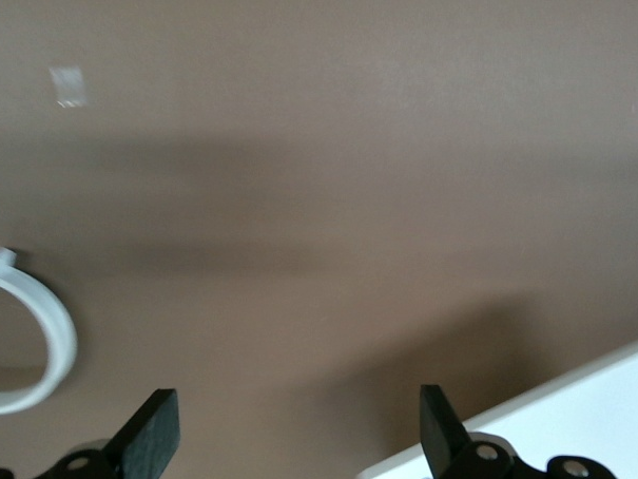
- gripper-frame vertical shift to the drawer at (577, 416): 8.7 centimetres down
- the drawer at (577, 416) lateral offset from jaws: 20.4 centimetres to the right
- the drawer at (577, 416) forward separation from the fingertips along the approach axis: 14.3 centimetres
